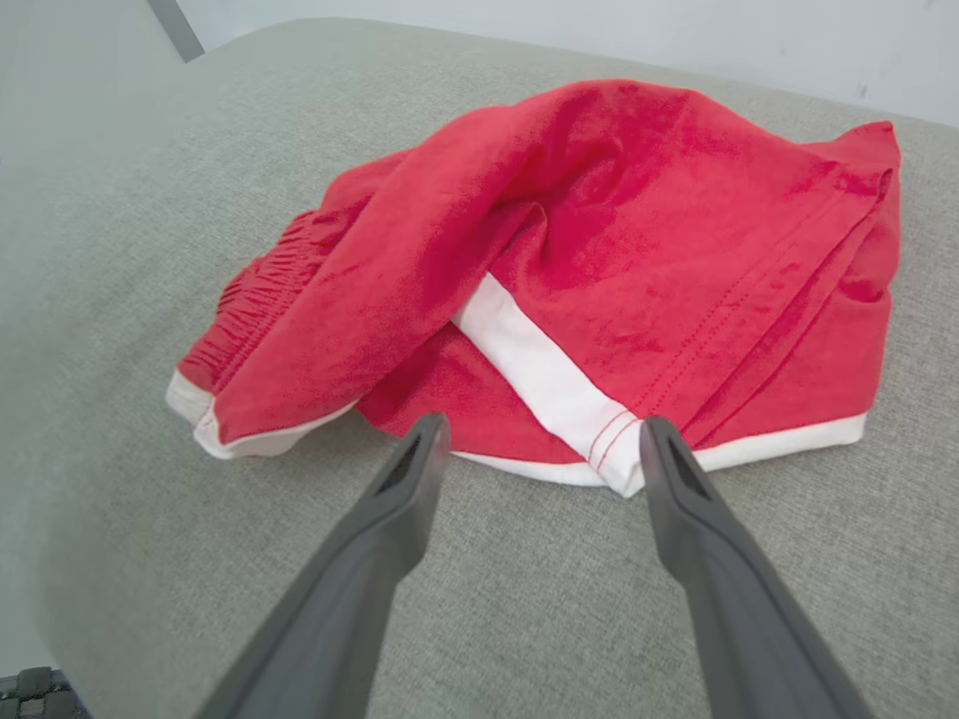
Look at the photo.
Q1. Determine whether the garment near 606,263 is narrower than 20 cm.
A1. Yes

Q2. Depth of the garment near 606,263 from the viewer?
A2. Around 7.2 in

